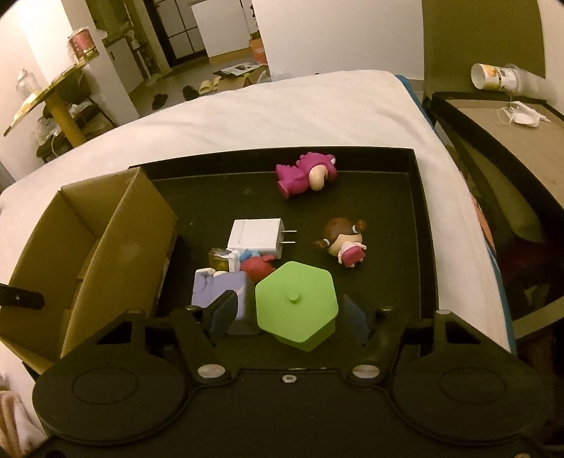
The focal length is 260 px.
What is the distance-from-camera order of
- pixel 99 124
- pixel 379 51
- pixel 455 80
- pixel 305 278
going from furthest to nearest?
pixel 99 124 → pixel 379 51 → pixel 455 80 → pixel 305 278

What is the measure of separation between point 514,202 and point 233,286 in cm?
33.0

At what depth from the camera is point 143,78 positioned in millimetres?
2346

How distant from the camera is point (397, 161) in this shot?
0.863ft

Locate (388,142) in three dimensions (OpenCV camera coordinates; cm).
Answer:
(12.5, -11.3, 29.9)

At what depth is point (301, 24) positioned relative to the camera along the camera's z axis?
3.394 feet

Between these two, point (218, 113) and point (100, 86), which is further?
point (100, 86)

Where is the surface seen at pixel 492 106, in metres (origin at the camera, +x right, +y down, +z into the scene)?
(0.401, -0.249, 0.356)

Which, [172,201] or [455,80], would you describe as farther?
[455,80]

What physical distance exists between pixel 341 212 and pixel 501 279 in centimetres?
17.3

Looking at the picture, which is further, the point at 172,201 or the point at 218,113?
the point at 218,113

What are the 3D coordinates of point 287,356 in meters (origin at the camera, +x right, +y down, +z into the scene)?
(-0.001, 0.094, 0.184)

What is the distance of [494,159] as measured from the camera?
0.268 m

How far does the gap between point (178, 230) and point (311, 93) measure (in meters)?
0.322

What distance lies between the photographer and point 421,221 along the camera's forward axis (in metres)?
0.211

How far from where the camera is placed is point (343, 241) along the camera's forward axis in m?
0.209

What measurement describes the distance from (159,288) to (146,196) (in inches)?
3.41

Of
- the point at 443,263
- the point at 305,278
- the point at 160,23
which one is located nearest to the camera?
the point at 305,278

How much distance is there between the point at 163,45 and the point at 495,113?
3.379 meters

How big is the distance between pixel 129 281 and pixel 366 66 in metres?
1.510

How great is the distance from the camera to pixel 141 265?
7.74 inches

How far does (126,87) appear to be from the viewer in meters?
2.098

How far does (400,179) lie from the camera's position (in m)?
0.266
